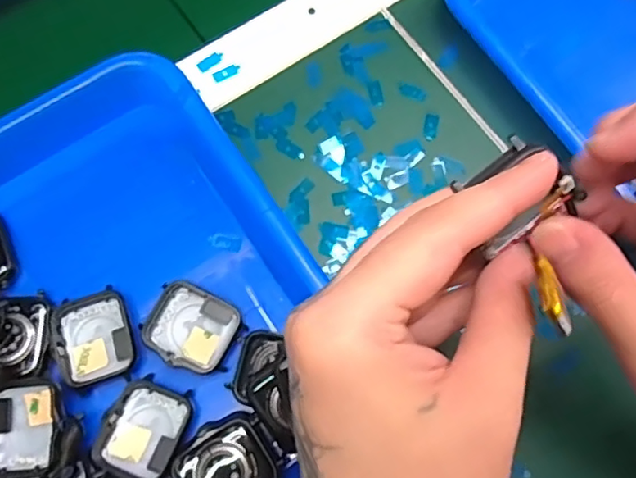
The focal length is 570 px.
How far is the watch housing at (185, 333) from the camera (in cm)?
29.0
